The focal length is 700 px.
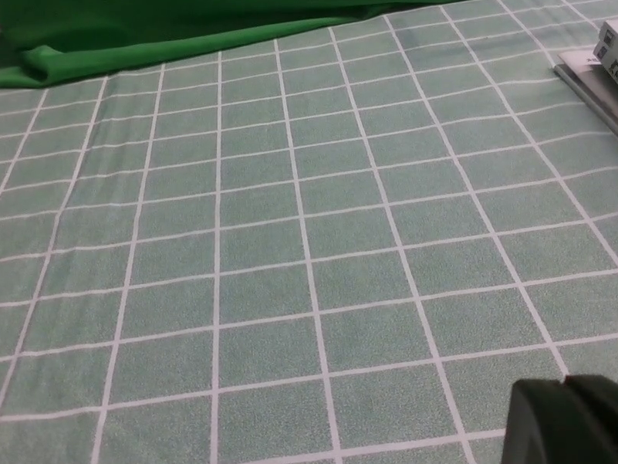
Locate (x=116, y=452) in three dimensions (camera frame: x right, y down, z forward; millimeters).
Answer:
(-78, 89, 278)

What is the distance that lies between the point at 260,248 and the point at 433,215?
0.10 m

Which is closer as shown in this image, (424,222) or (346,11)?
(424,222)

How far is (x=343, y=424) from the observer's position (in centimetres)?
27.7

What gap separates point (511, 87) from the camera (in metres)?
0.48

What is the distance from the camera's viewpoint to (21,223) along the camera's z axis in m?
0.42

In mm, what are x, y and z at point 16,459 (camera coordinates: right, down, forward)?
(-119, 93, 281)

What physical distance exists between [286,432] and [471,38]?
381 mm

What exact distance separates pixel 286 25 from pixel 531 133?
10.05 inches

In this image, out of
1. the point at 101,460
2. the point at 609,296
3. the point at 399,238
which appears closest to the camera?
the point at 101,460

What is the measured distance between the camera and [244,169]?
43.9cm

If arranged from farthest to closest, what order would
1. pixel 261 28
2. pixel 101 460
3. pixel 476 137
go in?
pixel 261 28 > pixel 476 137 > pixel 101 460

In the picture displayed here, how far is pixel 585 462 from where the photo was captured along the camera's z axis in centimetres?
9.2

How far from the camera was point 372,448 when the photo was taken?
267 millimetres

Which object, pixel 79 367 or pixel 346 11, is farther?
pixel 346 11

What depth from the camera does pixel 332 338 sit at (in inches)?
12.43

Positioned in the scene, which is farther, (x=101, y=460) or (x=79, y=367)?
(x=79, y=367)

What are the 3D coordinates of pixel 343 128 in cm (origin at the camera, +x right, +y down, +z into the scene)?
(2.3, -6.9, 46.6)

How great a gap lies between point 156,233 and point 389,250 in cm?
13.3

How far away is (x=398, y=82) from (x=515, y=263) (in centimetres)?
21.2

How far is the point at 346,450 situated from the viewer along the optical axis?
0.879 ft

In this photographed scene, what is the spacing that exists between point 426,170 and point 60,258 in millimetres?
216

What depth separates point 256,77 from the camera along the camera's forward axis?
54.2 cm
